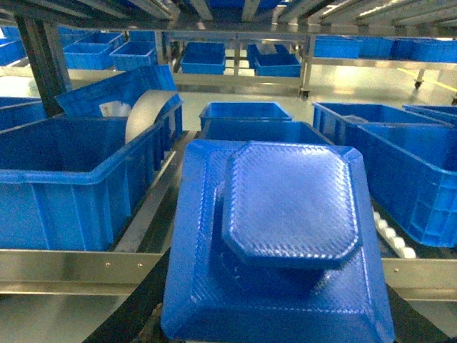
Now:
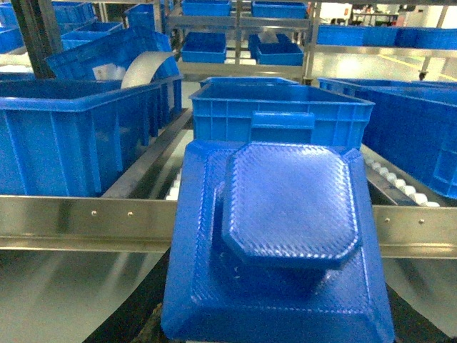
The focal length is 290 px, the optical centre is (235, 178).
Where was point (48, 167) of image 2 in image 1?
[68, 226]
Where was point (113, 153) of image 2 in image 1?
[122, 202]
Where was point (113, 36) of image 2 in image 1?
[118, 76]
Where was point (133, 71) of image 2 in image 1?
[137, 112]
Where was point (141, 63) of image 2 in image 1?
[145, 103]
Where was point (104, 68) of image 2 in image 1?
[110, 104]
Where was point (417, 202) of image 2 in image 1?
[395, 247]
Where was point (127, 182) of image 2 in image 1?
[136, 233]
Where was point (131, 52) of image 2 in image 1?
[136, 90]
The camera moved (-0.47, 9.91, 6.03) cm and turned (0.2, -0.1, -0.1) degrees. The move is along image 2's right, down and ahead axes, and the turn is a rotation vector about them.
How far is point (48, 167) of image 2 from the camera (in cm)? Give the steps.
Same point in image 1: (68, 226)
Lens distortion: small
With the camera's turn undone = (68, 226) rotated by (-0.2, 0.1, 0.1) degrees = (68, 227)
Parallax in y = 227 - 167 = 60 px
Pixels from centre = 227 - 178 = 49 px
Depth = (focal length · move down - pixels from centre · move ahead) / parallax = (290 · 9.91 - 49 · 6.03) / 60 = (2873.9 - 295.47) / 60 = 2578.43 / 60 = 43.0 cm
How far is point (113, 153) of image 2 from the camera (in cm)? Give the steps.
Same point in image 1: (122, 202)
Lens distortion: small
With the camera's turn undone = (122, 202) rotated by (-0.2, 0.1, 0.1) degrees = (123, 203)
Parallax in y = 203 - 153 = 50 px
Pixels from centre = 203 - 178 = 25 px
Depth = (focal length · move down - pixels from centre · move ahead) / parallax = (290 · 9.91 - 25 · 6.03) / 50 = (2873.9 - 150.75) / 50 = 2723.15 / 50 = 54.5 cm
